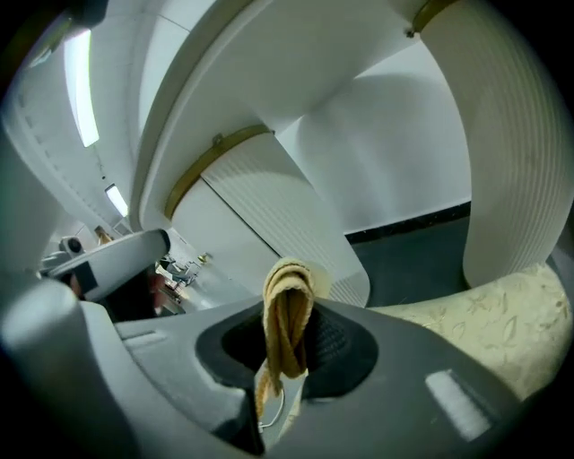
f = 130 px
The camera is separated from the spot at x=233, y=159 by 22 centimeters.
Between the spot at x=369, y=273 and the spot at x=370, y=160, the one closer to the camera is the spot at x=370, y=160.
The straight-line distance between the spot at x=369, y=273 and the spot at x=381, y=239 is 22 centimeters.
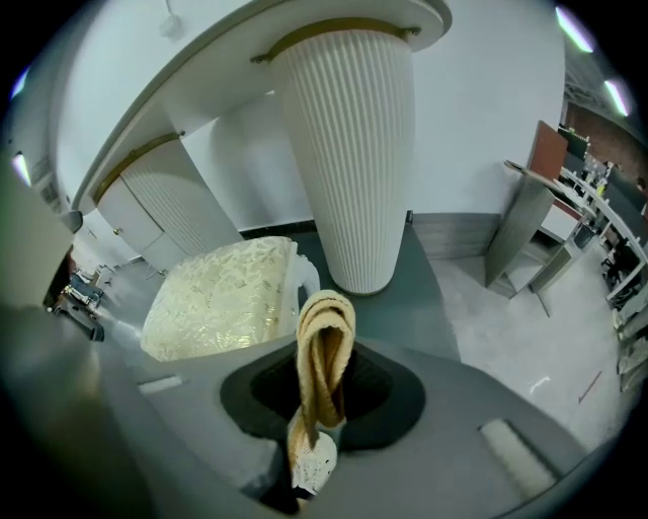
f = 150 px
The camera is separated from the spot at x=387, y=372 by 6 centimeters.
Between the spot at x=363, y=174 and the spot at x=270, y=307, the one closer to the camera is the spot at x=270, y=307.
The straight-line distance between the spot at x=289, y=129 and the spot at x=387, y=372 is 38 centimeters.
